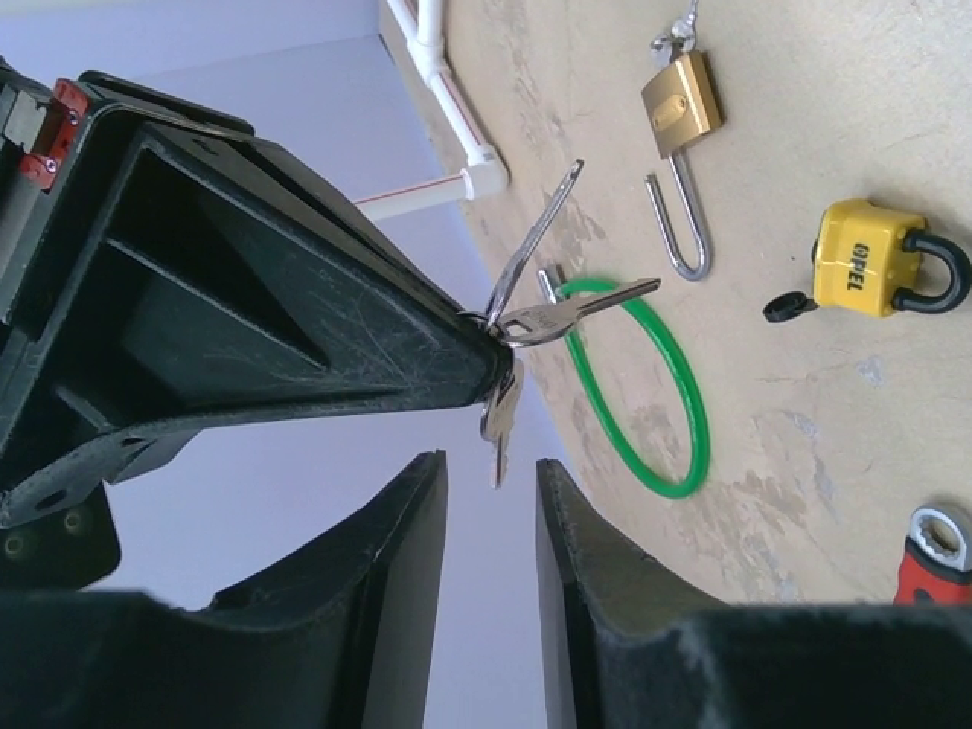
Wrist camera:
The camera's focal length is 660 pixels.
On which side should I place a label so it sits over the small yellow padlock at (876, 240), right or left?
right
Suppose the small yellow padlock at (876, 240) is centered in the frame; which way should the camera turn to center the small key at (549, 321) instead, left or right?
left
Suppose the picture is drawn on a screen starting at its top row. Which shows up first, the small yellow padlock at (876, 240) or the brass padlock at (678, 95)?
the brass padlock
